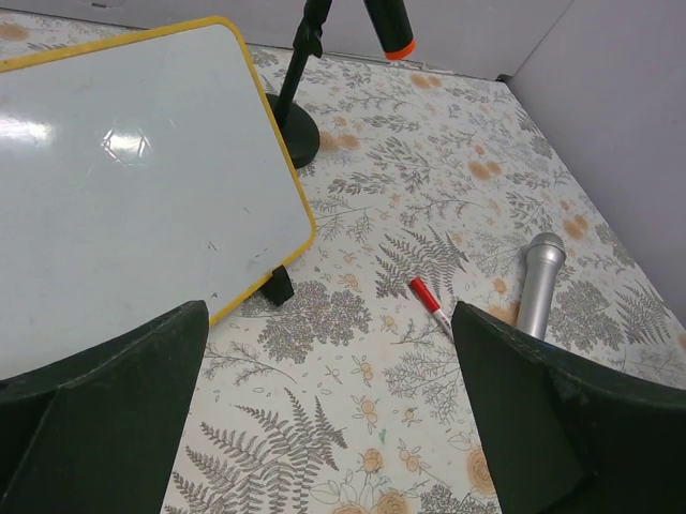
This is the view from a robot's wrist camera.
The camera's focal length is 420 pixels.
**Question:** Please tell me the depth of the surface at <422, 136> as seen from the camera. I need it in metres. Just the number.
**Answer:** 0.639

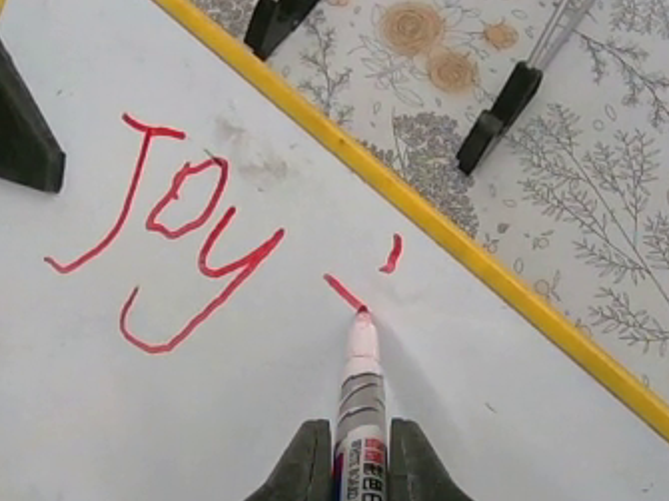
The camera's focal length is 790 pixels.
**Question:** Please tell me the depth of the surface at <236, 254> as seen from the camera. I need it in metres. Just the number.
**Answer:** 0.224

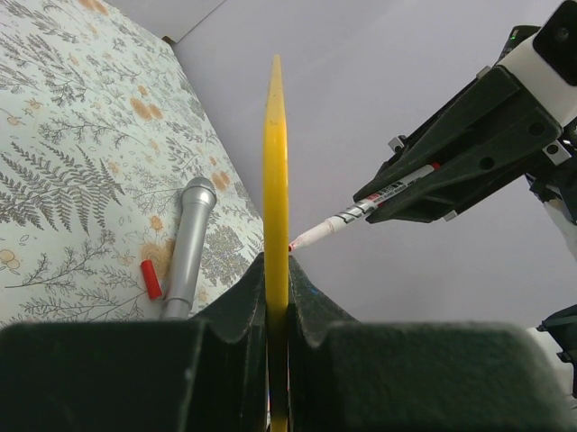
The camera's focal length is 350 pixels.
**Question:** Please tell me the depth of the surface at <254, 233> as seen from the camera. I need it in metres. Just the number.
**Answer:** 0.683

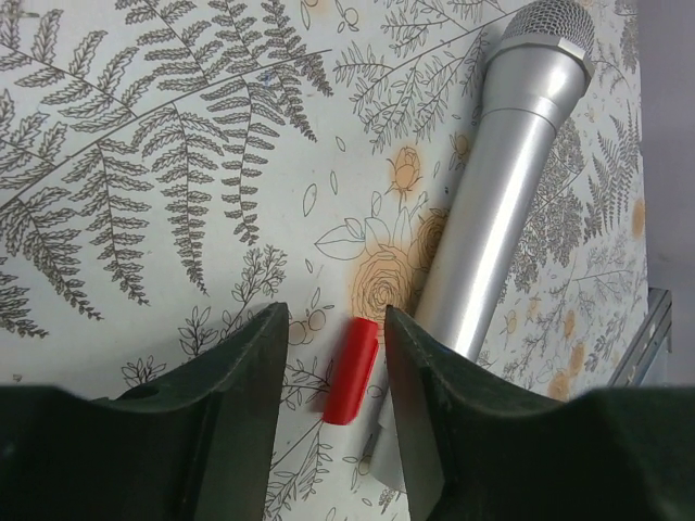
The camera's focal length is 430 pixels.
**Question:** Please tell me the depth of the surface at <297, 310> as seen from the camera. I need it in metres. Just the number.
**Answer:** 0.158

